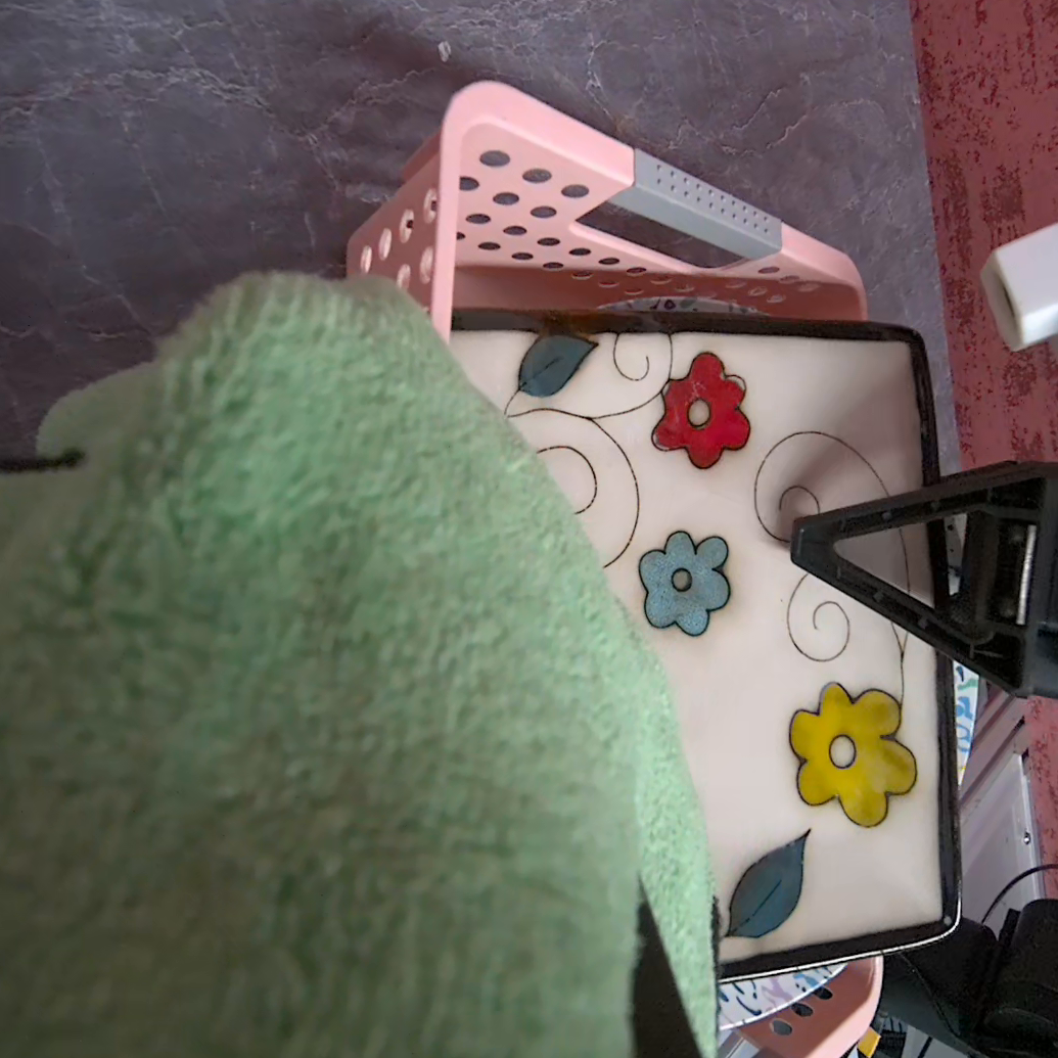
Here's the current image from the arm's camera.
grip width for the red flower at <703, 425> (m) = 0.038
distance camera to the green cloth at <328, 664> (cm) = 5.6
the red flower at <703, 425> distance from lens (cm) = 26.0
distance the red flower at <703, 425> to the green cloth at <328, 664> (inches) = 8.6
